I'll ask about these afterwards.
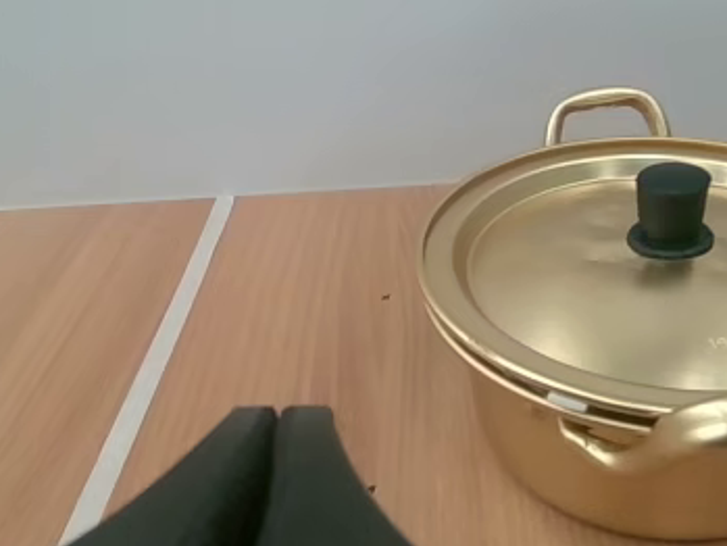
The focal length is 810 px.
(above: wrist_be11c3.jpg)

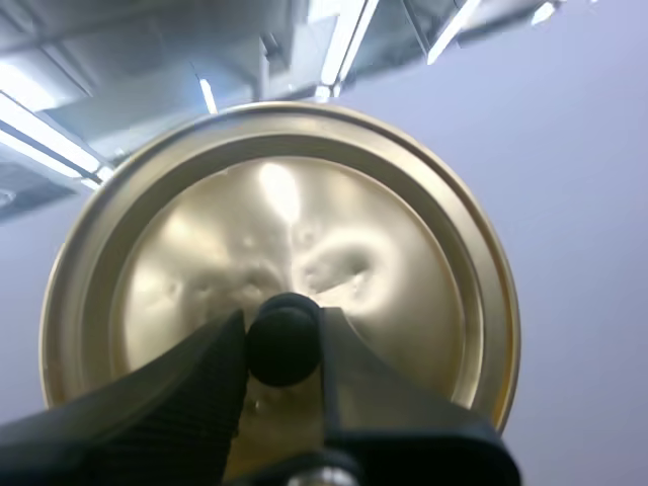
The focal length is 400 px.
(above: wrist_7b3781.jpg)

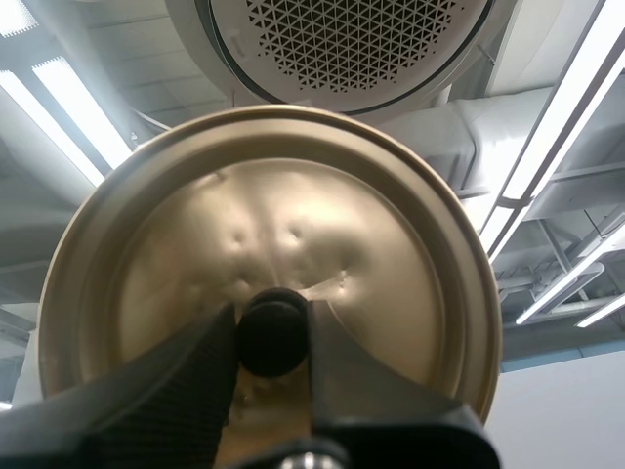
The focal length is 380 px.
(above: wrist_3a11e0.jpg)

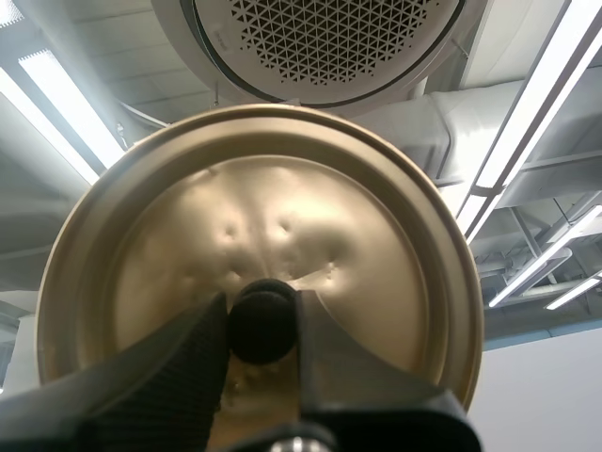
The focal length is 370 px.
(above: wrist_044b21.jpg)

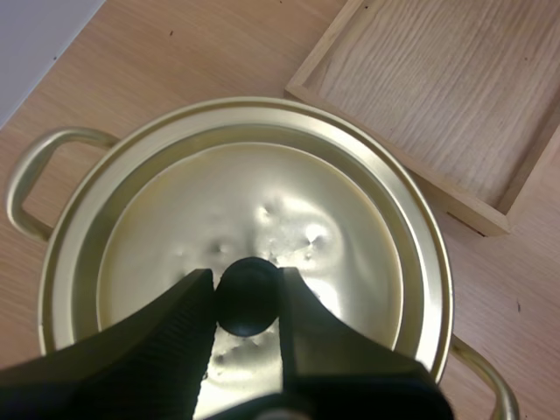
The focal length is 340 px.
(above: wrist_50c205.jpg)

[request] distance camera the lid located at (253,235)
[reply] Around 5.8 inches.
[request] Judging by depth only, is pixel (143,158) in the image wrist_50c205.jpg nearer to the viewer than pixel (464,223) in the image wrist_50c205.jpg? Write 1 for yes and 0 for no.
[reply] 1
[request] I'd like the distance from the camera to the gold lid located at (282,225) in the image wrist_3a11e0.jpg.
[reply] Around 5.9 inches.
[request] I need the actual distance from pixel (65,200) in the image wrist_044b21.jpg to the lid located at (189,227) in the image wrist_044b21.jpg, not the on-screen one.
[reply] Around 63.6 inches.
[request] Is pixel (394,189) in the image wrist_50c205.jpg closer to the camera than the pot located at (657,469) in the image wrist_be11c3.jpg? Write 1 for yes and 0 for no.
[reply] 1
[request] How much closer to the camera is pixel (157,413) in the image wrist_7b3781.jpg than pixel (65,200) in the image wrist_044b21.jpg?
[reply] 54.9 inches.
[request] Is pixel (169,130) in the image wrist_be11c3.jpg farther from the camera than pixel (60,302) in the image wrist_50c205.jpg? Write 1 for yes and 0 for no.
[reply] 1
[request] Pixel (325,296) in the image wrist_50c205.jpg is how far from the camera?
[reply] Around 5.7 inches.
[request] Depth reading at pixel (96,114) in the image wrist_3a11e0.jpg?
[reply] Around 42.4 inches.
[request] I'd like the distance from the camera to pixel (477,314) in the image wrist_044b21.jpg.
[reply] Around 5.6 inches.
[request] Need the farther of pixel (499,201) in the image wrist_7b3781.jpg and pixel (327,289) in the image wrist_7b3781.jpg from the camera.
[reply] Pixel (499,201) in the image wrist_7b3781.jpg.
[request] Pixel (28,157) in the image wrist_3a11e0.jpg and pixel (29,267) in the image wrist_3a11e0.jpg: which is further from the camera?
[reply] Pixel (29,267) in the image wrist_3a11e0.jpg.
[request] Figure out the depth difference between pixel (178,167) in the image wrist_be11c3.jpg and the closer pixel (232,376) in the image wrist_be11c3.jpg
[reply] Around 5.5 inches.
